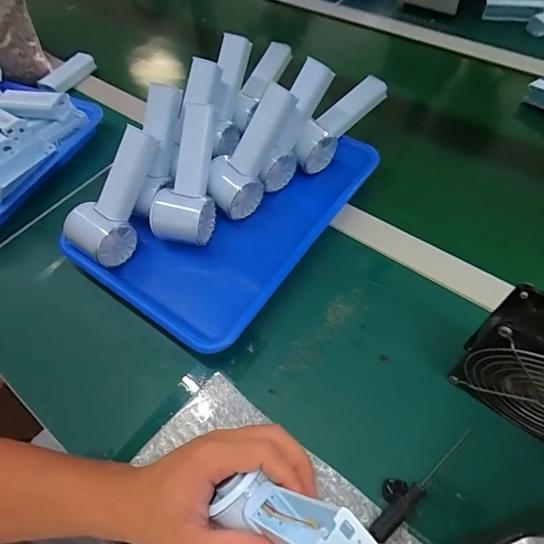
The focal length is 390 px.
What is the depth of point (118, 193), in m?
0.404
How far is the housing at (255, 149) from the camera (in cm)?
44.1
